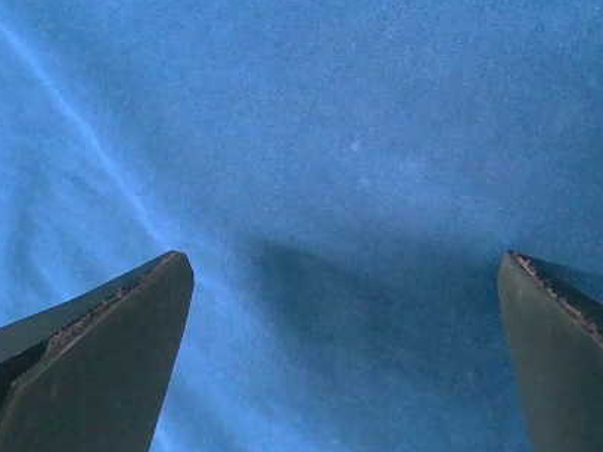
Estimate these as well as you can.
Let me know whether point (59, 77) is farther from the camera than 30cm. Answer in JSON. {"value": false}
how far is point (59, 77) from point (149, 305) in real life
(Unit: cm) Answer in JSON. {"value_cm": 10.1}
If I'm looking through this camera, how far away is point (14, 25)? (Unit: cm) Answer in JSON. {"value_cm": 19.4}
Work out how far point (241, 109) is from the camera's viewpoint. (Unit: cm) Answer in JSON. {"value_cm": 16.0}
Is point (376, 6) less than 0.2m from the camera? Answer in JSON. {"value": true}
